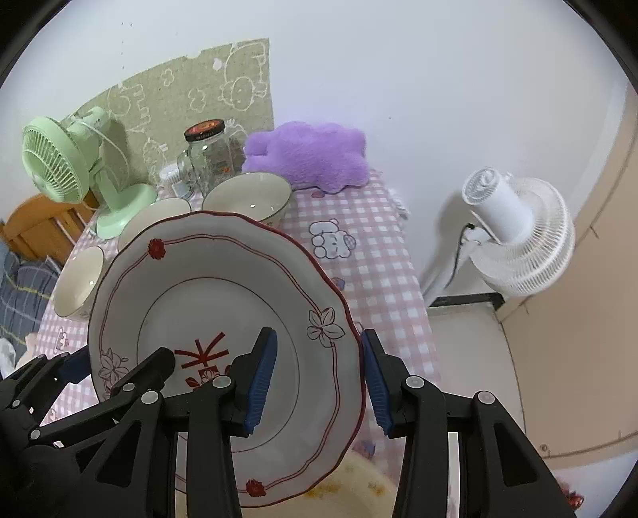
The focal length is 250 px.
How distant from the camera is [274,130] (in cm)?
39.3

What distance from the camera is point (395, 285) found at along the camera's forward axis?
12.13 inches

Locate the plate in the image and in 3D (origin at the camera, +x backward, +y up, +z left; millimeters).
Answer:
[223, 311], at (-136, -22, 55)

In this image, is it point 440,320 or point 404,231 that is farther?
point 440,320

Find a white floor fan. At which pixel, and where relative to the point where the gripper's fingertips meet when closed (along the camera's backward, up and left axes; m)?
(514, 235), offset (-0.247, 0.113, -0.400)

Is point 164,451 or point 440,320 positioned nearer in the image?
point 164,451

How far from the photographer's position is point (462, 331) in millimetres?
1016

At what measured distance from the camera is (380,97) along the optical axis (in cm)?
36.7

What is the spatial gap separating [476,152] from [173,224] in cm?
61.9

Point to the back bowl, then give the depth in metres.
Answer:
[247, 199], 0.352 metres

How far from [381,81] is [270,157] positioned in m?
0.256

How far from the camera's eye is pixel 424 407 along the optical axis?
61 mm

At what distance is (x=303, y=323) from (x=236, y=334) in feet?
0.144

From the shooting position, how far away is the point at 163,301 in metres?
0.133

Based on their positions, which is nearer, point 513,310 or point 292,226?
point 292,226

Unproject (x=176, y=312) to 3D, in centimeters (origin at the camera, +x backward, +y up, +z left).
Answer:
(-13.5, -2.5, 8.8)

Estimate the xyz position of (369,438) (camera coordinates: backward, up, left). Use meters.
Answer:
(-0.202, -0.165, -0.053)

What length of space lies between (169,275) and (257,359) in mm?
84

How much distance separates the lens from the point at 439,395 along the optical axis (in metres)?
0.066

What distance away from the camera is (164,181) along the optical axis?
0.376 metres
